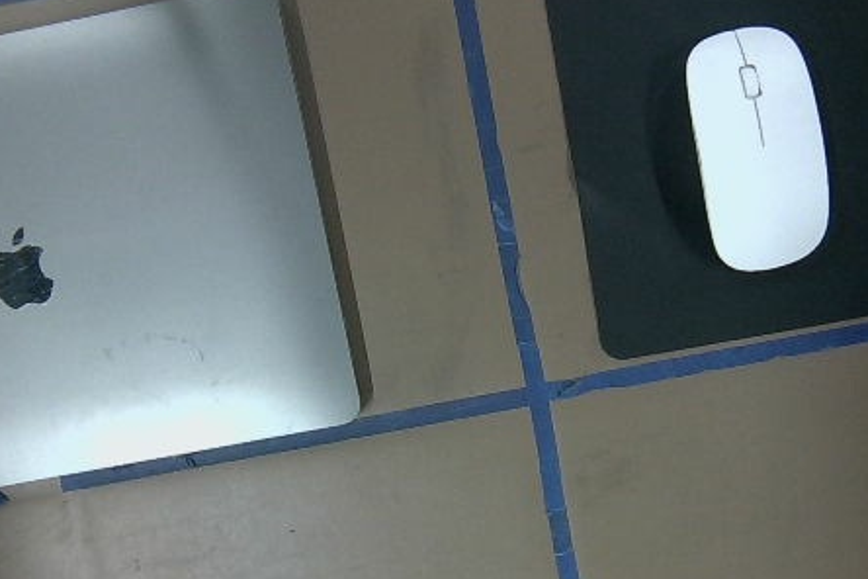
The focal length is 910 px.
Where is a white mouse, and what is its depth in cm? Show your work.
Position in the image: (747, 79)
Opposite edges: (740, 30), (779, 265)
Size in pixels = sqrt((779 - 740)^2 + (265 - 30)^2) = 238 px
Real size ≈ 11.0 cm
Depth = focal length * real size / size in pixels = 910 * 11.0 / 238 = 42.1 cm
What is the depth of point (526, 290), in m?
0.454
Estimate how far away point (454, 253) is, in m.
0.451
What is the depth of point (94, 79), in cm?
43.4
